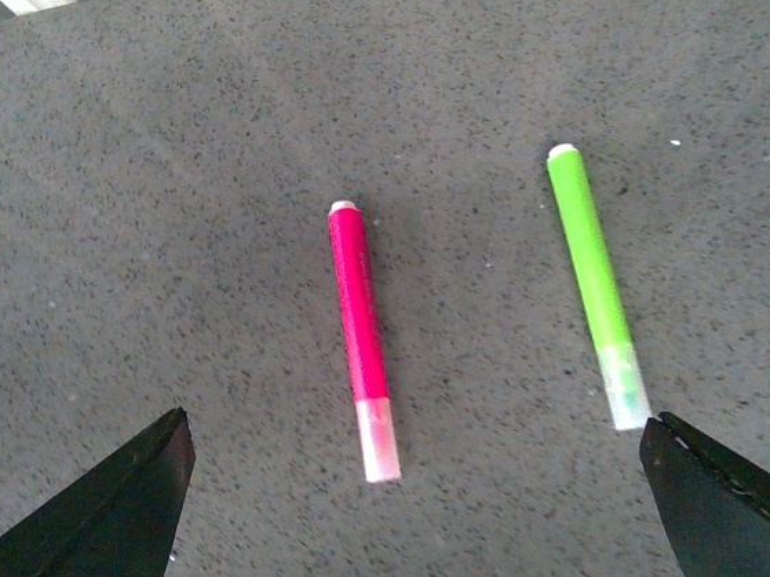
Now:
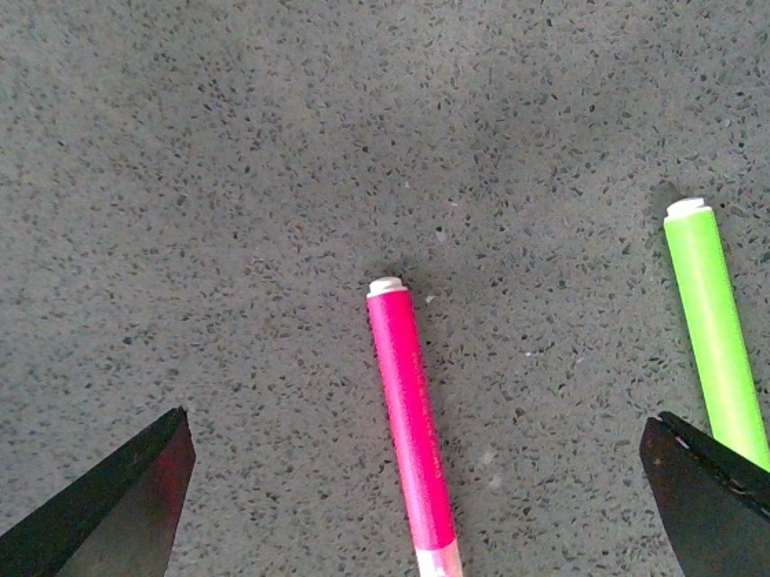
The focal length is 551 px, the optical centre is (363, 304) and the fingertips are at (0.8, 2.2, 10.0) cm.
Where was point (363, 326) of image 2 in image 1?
[326, 242]
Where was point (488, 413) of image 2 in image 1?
[417, 305]
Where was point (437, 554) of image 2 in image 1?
[371, 403]
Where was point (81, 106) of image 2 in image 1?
[131, 92]
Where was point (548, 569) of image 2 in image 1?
[462, 427]
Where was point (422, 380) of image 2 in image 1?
[366, 274]
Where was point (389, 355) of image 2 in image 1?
[341, 254]
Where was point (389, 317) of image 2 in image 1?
[342, 226]
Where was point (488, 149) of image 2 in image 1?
[423, 119]
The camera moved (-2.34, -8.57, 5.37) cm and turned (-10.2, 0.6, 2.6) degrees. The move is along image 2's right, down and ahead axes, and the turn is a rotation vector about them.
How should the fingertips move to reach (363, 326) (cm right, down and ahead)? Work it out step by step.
Same point in image 1: (326, 242)
Lens distortion: small
Corrected for the turn = (326, 242) rotated by (10.2, -0.6, -2.6) degrees = (314, 141)
Disparity in y = 141 - 326 = -185 px
Pixels from centre = 141 - 304 = -163 px
Depth = (focal length * move down - pixels from centre * move ahead) / disparity = (551 * (-8.57) - (-163) * 5.37) / (-185) = (-4722.07 - (-875.31)) / (-185) = -3846.76 / (-185) = 20.8 cm
Right of the camera = (x - centre x) * depth / focal length = (363 - 363) * 20.8 / 551 = 0.0 cm
Down from the camera = (y - centre y) * depth / focal length = (326 - 304) * 20.8 / 551 = 0.8 cm
Offset = (right, down, depth) - fingertips = (0.0, 0.8, 20.8) - (0.8, 2.2, 10.0) = (-0.8, -1.4, 10.8) cm
Would the fingertips close on that exact spot? no
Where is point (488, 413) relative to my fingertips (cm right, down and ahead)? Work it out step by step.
Same point in image 1: (417, 305)
Lens distortion: small
Corrected for the turn = (417, 305) rotated by (10.2, -0.6, -2.6) degrees = (410, 204)
Disparity in y = 204 - 413 = -209 px
Pixels from centre = 204 - 304 = -100 px
Depth = (focal length * move down - pixels from centre * move ahead) / disparity = (551 * (-8.57) - (-100) * 5.37) / (-209) = (-4722.07 - (-537)) / (-209) = -4185.07 / (-209) = 20.0 cm
Right of the camera = (x - centre x) * depth / focal length = (488 - 363) * 20.0 / 551 = 4.5 cm
Down from the camera = (y - centre y) * depth / focal length = (413 - 304) * 20.0 / 551 = 4.0 cm
Offset = (right, down, depth) - fingertips = (4.5, 4.0, 20.0) - (0.8, 2.2, 10.0) = (3.7, 1.8, 10.0) cm
Would the fingertips close on that exact spot? no
